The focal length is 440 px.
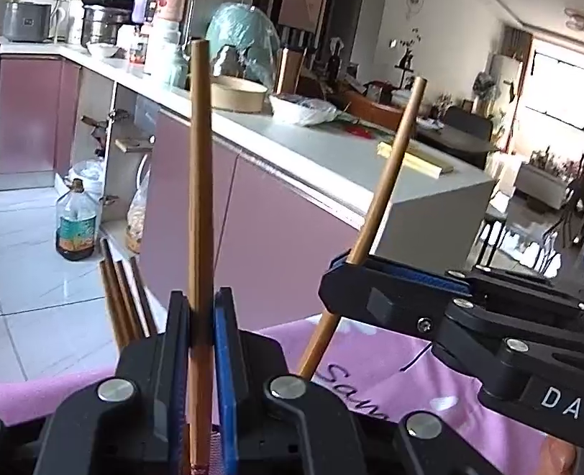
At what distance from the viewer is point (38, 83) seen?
181.8 cm

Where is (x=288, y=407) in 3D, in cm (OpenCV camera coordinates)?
(0.0, 3.2, 7.9)

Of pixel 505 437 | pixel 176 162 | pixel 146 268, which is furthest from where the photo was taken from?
pixel 146 268

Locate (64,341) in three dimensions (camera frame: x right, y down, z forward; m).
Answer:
(-0.710, 0.352, 1.262)

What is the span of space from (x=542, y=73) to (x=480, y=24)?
1.146m

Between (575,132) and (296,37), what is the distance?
4.030m

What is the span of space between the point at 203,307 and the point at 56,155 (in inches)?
92.20

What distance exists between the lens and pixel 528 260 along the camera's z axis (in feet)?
12.189

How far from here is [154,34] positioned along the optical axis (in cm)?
156.1

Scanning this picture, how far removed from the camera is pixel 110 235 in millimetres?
1691

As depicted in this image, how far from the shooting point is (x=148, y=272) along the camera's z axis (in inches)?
57.23

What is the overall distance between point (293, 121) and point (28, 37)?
62.05 inches

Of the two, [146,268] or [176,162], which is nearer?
[176,162]

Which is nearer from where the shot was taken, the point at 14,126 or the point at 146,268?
the point at 146,268

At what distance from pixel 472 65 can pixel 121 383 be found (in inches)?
257.08

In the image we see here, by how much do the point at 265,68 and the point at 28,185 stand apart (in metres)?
1.430

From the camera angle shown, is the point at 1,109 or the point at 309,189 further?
the point at 1,109

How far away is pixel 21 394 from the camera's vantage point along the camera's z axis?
11.77 inches

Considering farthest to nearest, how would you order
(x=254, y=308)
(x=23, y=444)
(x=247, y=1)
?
(x=247, y=1) > (x=254, y=308) > (x=23, y=444)

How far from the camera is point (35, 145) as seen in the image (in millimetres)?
1966

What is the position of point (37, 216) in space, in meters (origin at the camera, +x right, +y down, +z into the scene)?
(-1.185, -0.078, 1.838)

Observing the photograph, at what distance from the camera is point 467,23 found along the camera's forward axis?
16.673 ft

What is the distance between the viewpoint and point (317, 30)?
3.648 meters
